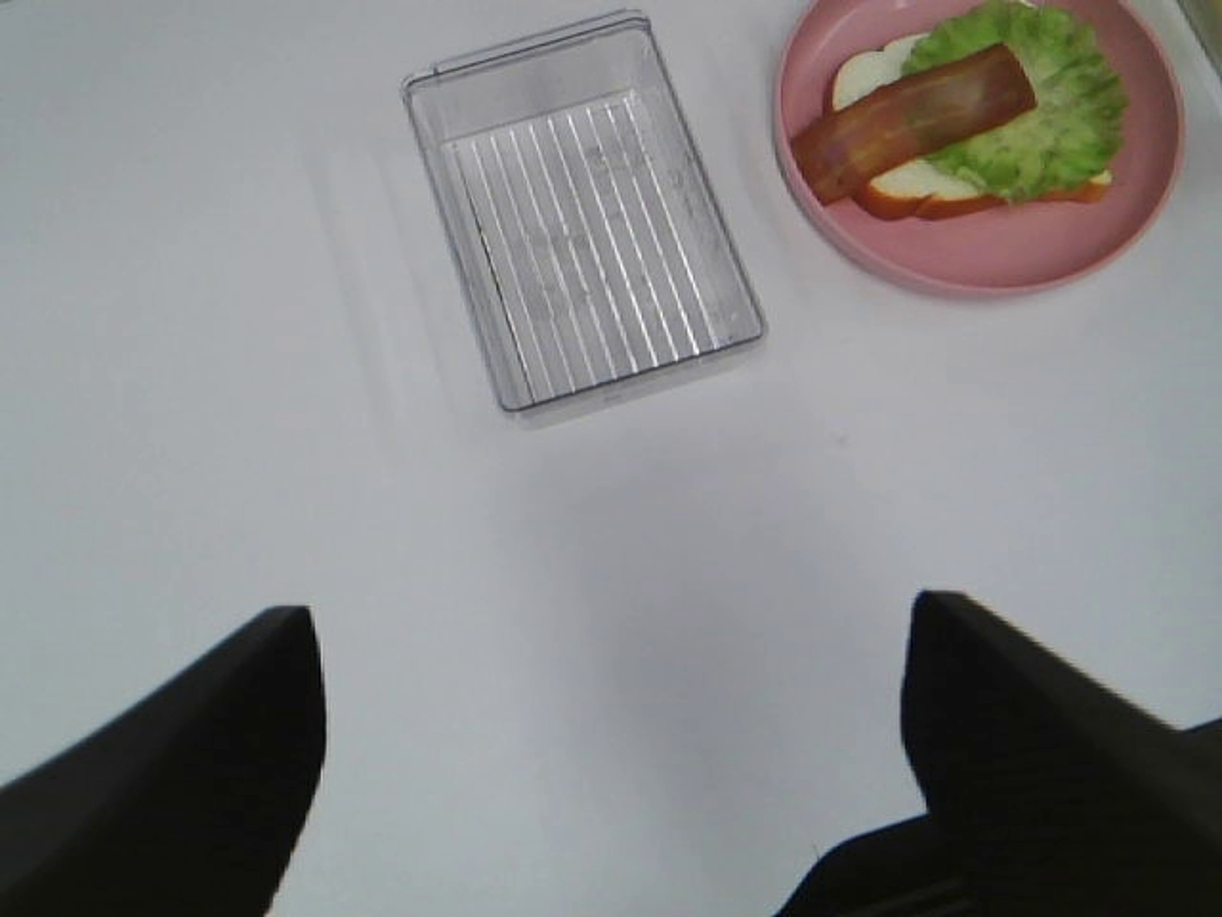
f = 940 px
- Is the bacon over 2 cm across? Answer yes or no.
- Yes.
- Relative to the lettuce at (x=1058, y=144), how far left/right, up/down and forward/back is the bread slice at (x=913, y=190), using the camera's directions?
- Left 7.4 cm, then down 2.3 cm, then back 0.1 cm.
